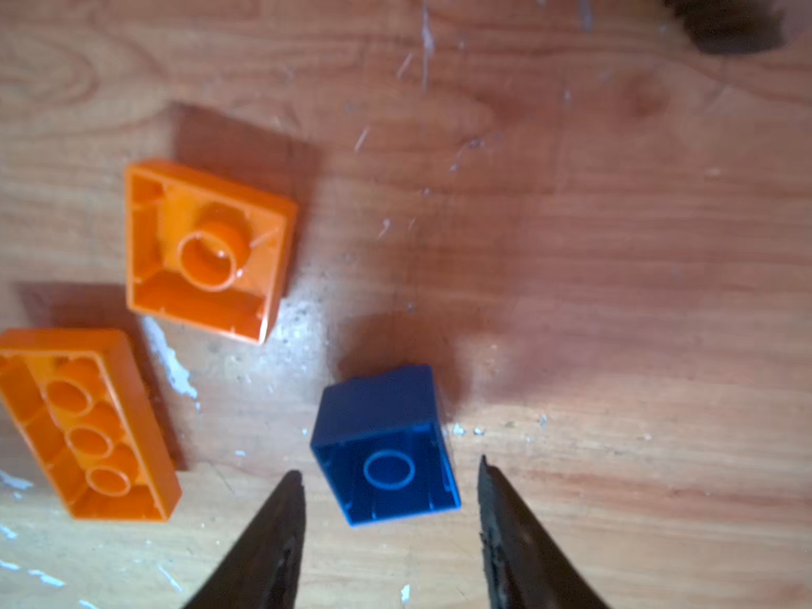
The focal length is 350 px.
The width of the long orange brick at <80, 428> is 3.8 centimeters.
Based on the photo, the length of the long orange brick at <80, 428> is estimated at 6.7 centimeters.
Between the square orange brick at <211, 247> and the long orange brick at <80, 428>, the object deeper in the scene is the long orange brick.
